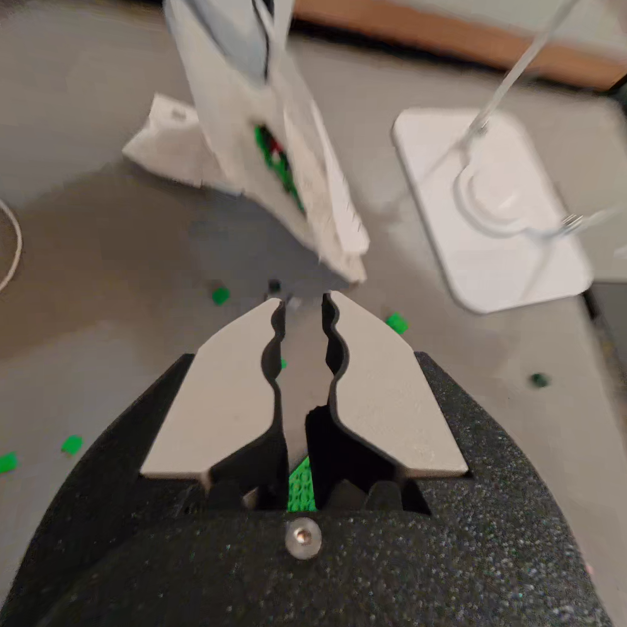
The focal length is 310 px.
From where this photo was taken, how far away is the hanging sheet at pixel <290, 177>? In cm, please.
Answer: That's 14.7 cm.
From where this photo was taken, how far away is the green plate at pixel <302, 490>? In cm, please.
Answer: That's 19.4 cm.
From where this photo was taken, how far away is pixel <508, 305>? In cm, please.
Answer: That's 28.8 cm.
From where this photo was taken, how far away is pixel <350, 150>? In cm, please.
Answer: That's 30.4 cm.
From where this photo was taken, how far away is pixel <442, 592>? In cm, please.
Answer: That's 4.3 cm.
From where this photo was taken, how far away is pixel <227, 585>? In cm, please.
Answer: That's 4.3 cm.
